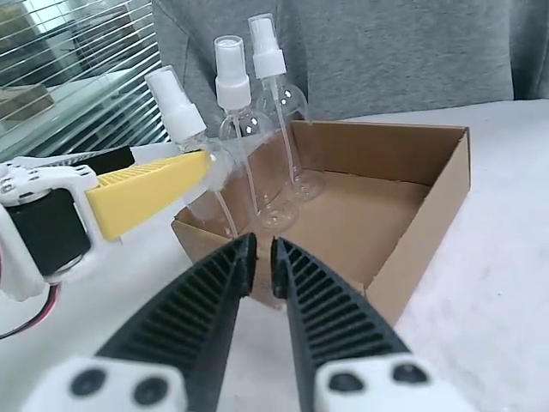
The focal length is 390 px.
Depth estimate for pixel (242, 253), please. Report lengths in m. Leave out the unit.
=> 0.130
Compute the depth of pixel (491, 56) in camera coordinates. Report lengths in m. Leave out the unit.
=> 0.357
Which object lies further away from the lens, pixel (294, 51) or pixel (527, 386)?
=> pixel (294, 51)
